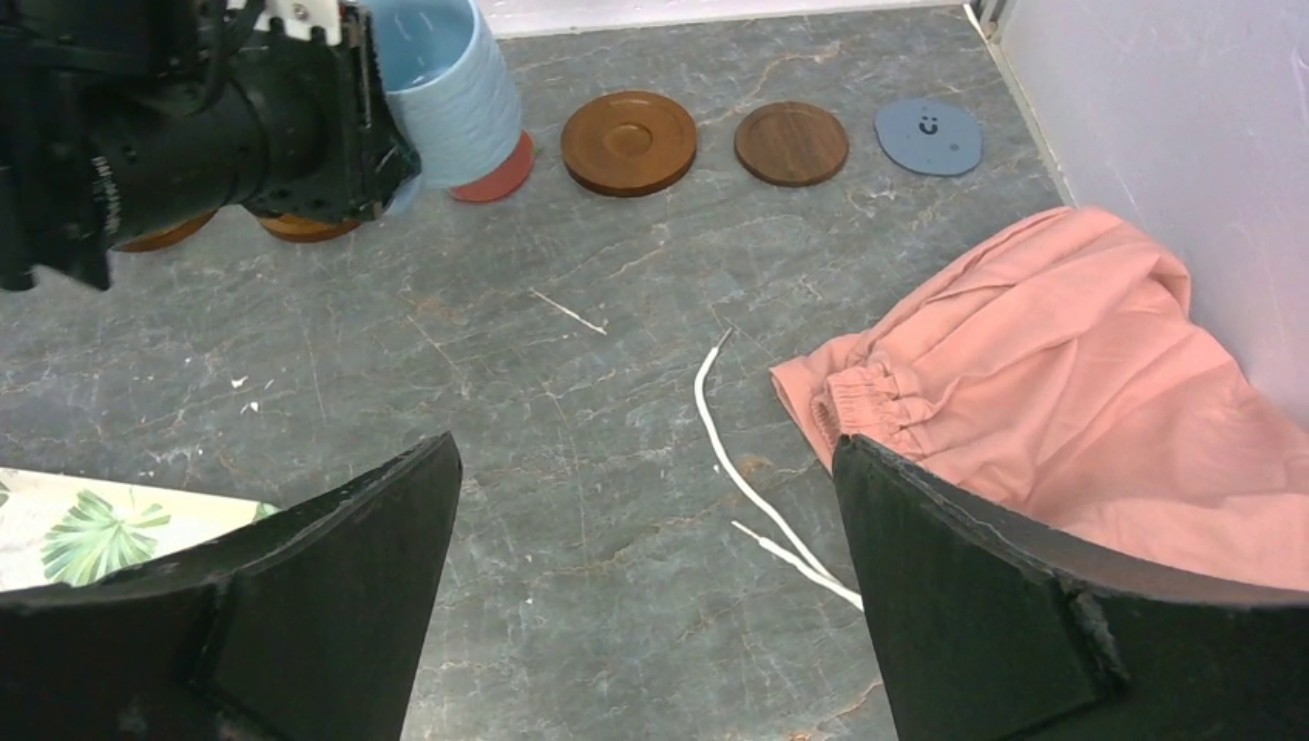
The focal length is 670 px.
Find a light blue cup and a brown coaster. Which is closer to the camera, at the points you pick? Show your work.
Light blue cup: at (451, 93), depth ≈ 36.8 cm
Brown coaster: at (629, 131), depth ≈ 54.2 cm
Comparison: 36.8 < 54.2
Closer: light blue cup
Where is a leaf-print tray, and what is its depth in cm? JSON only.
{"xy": [84, 525], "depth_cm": 40.5}
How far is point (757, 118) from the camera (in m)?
0.544
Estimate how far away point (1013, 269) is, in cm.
40.9
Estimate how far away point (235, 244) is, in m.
0.515
